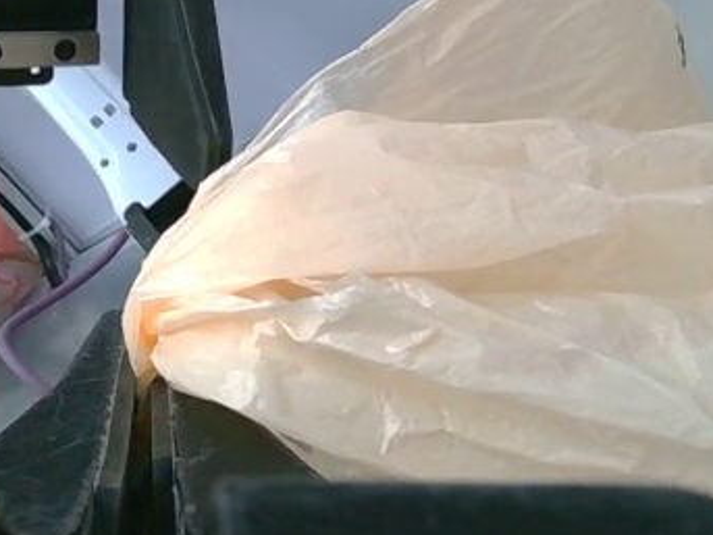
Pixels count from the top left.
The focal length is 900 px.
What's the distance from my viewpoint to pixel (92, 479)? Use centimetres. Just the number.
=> 7.8
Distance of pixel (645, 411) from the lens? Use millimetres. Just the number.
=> 115
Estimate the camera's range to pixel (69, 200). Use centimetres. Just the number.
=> 81.3
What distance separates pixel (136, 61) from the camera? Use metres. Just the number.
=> 0.200
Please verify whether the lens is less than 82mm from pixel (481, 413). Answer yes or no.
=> no
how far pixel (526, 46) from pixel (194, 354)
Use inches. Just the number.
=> 3.3
